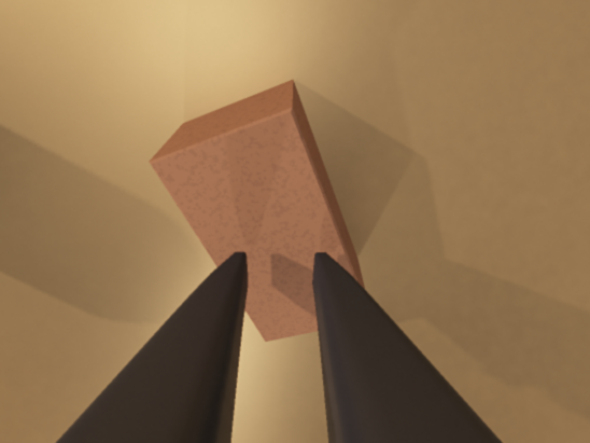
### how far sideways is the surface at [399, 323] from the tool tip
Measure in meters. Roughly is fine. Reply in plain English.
The TCP must translate sideways to align with the surface at [399, 323], by 0.07 meters right.

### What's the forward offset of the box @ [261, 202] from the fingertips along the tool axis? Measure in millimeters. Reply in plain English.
Only counting the approach direction, the box @ [261, 202] is forward of the fingertip plane by 7 millimeters.

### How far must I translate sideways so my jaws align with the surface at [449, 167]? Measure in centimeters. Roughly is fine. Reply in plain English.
Lining my fingers up with the surface at [449, 167] takes a sideways move of 7 centimeters right.

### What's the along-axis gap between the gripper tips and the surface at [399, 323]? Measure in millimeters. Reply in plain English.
The forward offset of the surface at [399, 323] from the gripper's fingertips along the approach axis is 42 millimeters.

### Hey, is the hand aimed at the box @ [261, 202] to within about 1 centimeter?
no

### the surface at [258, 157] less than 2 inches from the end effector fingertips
yes

